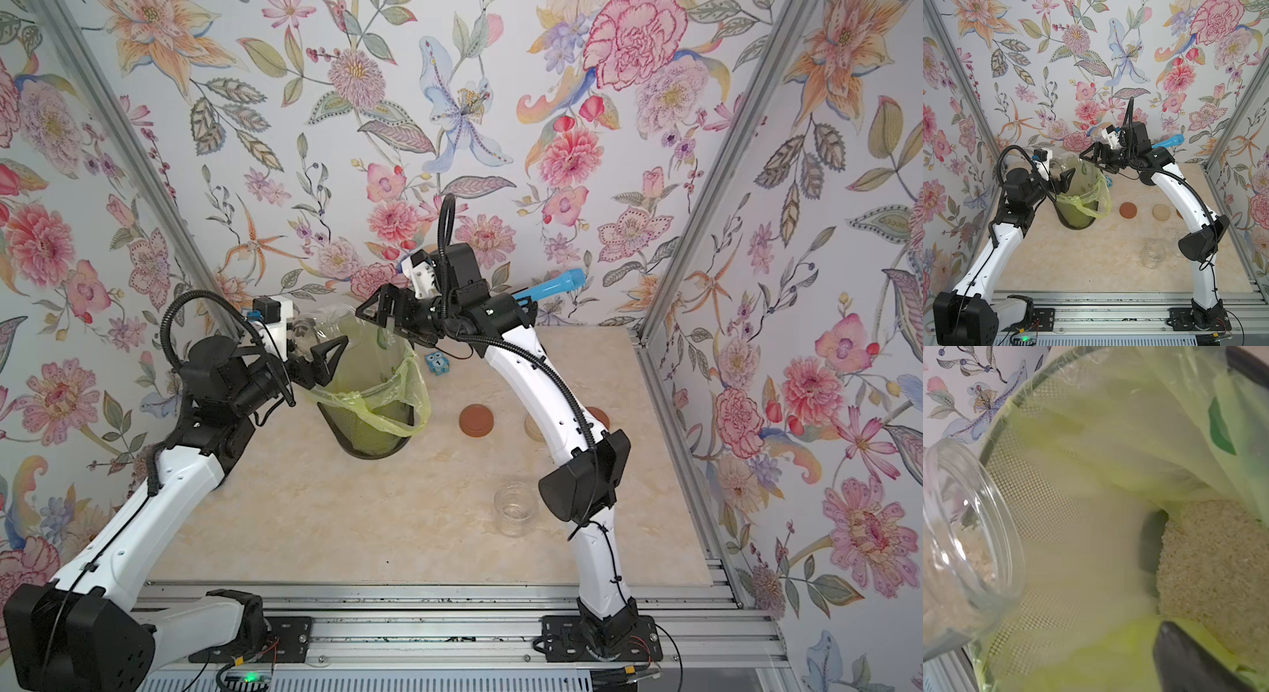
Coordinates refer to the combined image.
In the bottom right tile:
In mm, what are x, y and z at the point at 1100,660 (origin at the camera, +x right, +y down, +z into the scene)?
(-2, 93, 269)

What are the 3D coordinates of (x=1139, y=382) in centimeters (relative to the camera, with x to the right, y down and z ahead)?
(2.7, -8.1, 21.8)

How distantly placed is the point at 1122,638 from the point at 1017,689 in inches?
4.13

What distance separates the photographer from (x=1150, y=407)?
239mm

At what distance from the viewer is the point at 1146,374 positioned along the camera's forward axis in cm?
20.8

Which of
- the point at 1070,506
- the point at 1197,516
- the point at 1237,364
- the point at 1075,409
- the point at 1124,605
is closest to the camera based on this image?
the point at 1237,364

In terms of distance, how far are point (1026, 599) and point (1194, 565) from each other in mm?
198

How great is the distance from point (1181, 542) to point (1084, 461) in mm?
165

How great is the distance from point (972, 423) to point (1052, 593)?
455 millimetres

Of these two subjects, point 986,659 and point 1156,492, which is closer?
point 986,659

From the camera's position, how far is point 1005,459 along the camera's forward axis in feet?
0.849

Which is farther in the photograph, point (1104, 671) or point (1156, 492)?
point (1156, 492)

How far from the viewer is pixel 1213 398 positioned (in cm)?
17.7

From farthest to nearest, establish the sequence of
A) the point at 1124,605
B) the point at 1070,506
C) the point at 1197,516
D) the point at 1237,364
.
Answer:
the point at 1197,516
the point at 1124,605
the point at 1070,506
the point at 1237,364

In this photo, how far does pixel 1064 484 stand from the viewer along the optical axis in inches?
11.62

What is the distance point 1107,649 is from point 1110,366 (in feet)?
0.639

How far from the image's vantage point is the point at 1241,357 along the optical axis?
0.156m

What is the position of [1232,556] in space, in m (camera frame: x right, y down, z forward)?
(0.122, 0.029, 0.383)

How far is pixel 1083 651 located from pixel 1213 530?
0.623 ft

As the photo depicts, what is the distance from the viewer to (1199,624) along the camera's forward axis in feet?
1.275

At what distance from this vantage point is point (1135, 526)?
387mm

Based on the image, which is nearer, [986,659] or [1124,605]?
[986,659]

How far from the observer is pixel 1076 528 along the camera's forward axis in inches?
12.41
